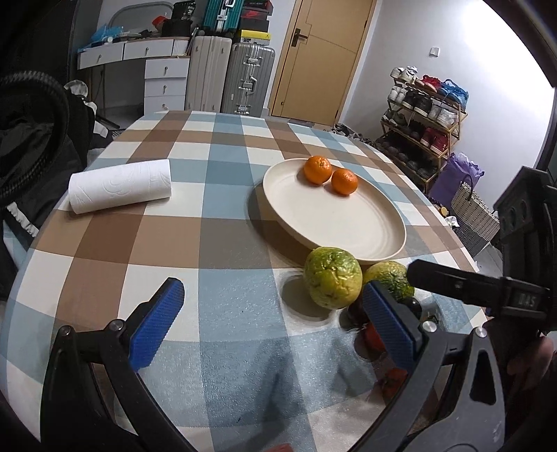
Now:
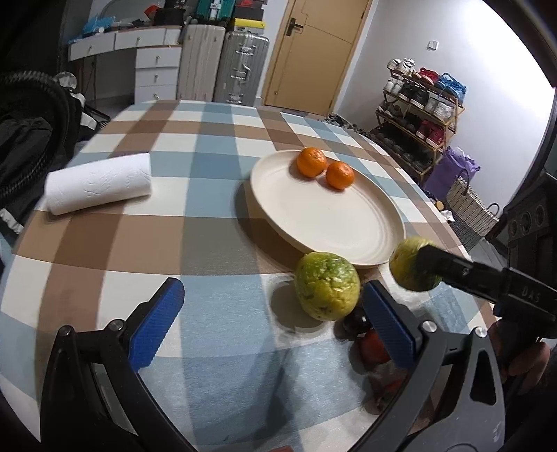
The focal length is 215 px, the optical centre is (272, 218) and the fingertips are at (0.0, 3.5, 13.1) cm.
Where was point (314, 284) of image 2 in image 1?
[321, 274]
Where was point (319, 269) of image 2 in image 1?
[325, 260]
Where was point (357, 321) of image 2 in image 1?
[361, 312]
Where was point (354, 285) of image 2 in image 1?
[357, 275]
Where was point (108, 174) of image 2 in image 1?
[130, 177]
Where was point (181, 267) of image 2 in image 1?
[199, 262]
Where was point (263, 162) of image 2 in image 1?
[273, 170]
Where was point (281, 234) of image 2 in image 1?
[292, 234]
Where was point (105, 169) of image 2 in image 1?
[127, 172]
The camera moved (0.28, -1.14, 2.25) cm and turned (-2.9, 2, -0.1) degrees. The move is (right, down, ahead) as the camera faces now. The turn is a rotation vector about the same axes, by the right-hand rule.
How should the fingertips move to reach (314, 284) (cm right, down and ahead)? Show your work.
In image 1: (321, 274)
Lens distortion: small
Corrected for the turn = (321, 274) rotated by (2.9, -2, 0.1) degrees = (313, 262)
Parallax in y = 262 - 284 = -22 px
Pixels from centre = 262 - 218 = 44 px
Depth = (focal length * move down - pixels from centre * move ahead) / parallax = (215 * (-1.14) - 44 * 2.25) / (-22) = (-245.1 - 99) / (-22) = -344.1 / (-22) = 15.6 cm
Right of the camera ≈ 3.2 cm
Down from the camera ≈ 5.1 cm
Offset = (right, down, depth) - fingertips = (3.2, 5.1, 15.6) - (0.0, 3.5, 13.1) = (3.2, 1.6, 2.5) cm
Between the fingers? no
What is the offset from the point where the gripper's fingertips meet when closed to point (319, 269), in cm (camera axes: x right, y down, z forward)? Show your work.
In image 1: (325, 260)
Lens distortion: small
Corrected for the turn = (325, 260) rotated by (2.9, -2, 0.1) degrees = (317, 249)
Parallax in y = 249 - 269 = -20 px
Pixels from centre = 249 - 218 = 31 px
Depth = (focal length * move down - pixels from centre * move ahead) / parallax = (215 * (-1.14) - 31 * 2.25) / (-20) = (-245.1 - 69.75) / (-20) = -314.85 / (-20) = 15.7 cm
Right of the camera ≈ 3.6 cm
Down from the camera ≈ 3.9 cm
Offset = (right, down, depth) - fingertips = (3.6, 3.9, 15.7) - (0.0, 3.5, 13.1) = (3.6, 0.4, 2.6) cm
Between the fingers? no
